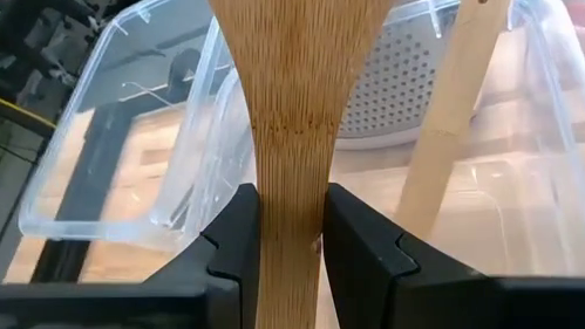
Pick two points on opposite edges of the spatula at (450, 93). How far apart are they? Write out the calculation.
Physical size ≈ 2.0 cm
Edges: (433, 88), (475, 102)
Apparent size = √((475 - 433)² + (102 - 88)²) = 44 px
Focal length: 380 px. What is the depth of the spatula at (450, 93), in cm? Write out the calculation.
Distance from the camera = focal length × physical size / apparent size = 380 × 2.0 / 44 = 17.3 cm
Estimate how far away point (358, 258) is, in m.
0.07
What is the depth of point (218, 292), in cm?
4.3
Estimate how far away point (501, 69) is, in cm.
31.6
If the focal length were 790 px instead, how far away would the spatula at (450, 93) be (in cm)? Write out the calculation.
Distance from the camera = focal length × physical size / apparent size = 790 × 2.0 / 44 = 35.9 cm
